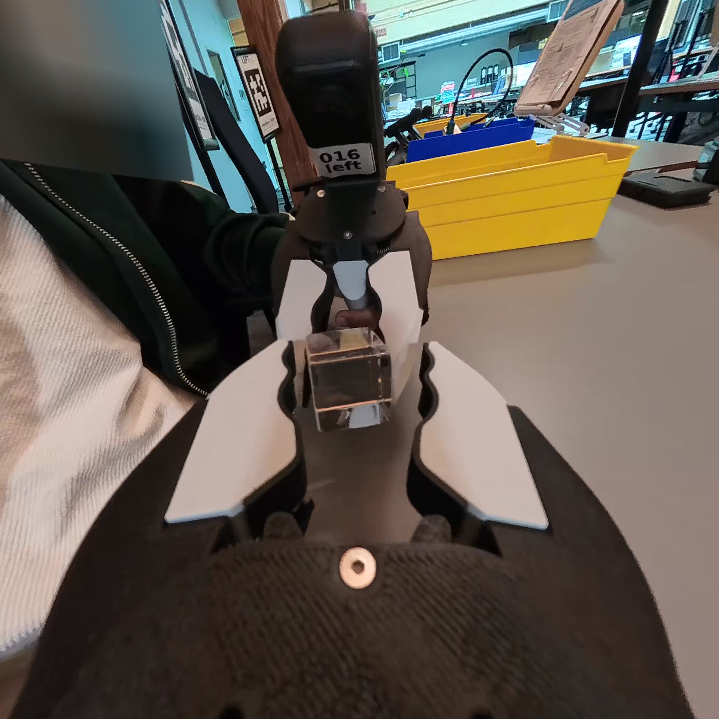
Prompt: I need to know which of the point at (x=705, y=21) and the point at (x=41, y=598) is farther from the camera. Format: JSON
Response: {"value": "point at (x=705, y=21)"}

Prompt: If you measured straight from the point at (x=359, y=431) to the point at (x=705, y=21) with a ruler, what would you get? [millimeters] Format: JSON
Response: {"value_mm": 3960}

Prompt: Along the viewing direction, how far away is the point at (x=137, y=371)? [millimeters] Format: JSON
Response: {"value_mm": 230}

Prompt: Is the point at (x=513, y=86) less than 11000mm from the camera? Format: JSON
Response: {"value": true}

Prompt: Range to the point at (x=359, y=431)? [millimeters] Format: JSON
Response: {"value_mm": 228}

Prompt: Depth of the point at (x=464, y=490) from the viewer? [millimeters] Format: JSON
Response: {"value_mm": 68}

